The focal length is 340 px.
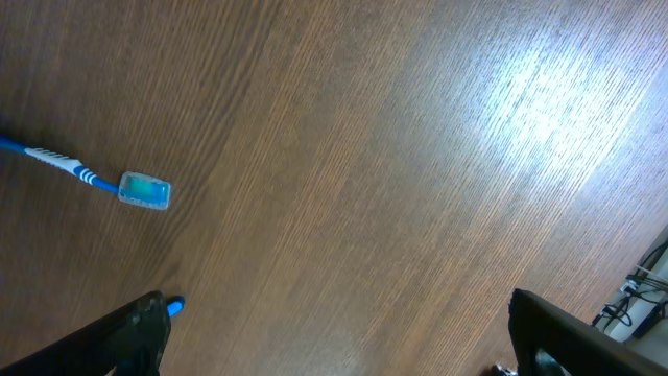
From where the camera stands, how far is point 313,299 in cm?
30.9

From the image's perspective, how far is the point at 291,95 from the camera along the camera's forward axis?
0.26m

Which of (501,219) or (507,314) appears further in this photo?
(507,314)

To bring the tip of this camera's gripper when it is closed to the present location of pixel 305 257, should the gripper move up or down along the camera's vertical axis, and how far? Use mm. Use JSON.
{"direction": "down", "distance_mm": 27}

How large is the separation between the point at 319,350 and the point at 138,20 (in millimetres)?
318

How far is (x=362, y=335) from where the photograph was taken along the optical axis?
321 millimetres

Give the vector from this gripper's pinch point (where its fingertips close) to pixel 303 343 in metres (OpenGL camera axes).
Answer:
(-0.026, -0.113, -0.226)

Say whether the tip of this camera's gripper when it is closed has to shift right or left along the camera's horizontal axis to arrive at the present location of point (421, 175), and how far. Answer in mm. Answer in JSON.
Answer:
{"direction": "right", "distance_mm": 76}

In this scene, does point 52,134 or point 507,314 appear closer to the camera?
point 52,134

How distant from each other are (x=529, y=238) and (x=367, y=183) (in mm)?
156

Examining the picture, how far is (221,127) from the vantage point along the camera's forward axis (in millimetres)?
268

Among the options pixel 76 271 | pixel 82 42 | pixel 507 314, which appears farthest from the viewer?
pixel 507 314

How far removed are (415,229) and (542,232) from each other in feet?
0.38

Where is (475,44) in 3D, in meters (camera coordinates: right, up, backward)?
(0.111, 0.109, -0.258)

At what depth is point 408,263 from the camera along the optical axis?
303 mm

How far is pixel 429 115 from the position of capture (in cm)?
27.0

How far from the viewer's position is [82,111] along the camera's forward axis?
26.2 centimetres

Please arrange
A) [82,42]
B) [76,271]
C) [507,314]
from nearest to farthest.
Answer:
[82,42], [76,271], [507,314]

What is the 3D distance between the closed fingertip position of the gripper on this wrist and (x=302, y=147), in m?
0.19

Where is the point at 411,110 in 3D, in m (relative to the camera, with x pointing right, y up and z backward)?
(0.064, 0.061, -0.269)

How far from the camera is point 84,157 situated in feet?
0.89

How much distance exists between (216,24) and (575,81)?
0.928ft

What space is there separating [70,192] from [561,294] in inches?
17.54

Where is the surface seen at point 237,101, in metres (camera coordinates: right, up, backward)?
(-0.073, 0.066, -0.263)

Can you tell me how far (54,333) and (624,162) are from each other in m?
0.53

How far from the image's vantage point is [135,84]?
258 millimetres
